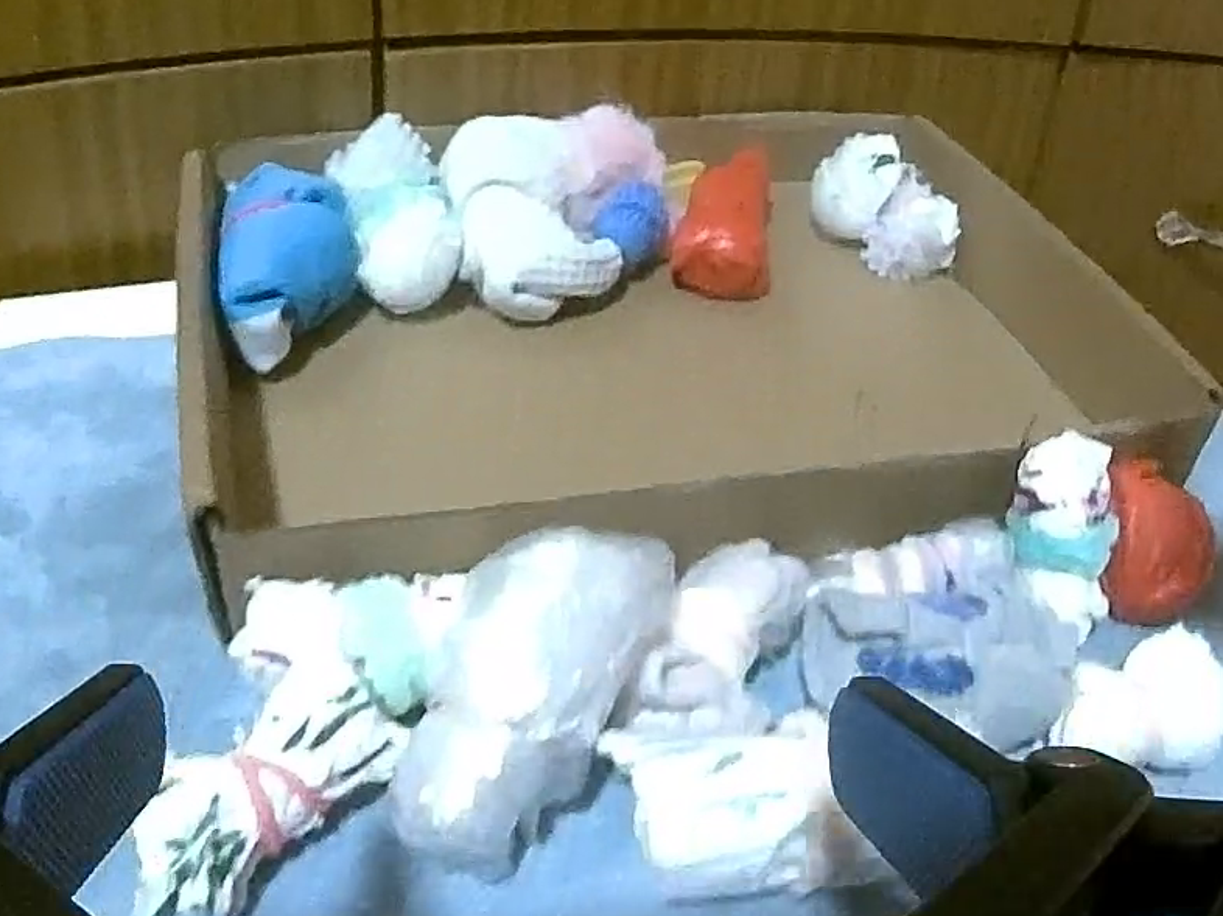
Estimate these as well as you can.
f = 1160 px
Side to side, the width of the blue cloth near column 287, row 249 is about 5 cm.
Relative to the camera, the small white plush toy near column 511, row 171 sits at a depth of 43 cm.
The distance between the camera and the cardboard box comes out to 39 cm.
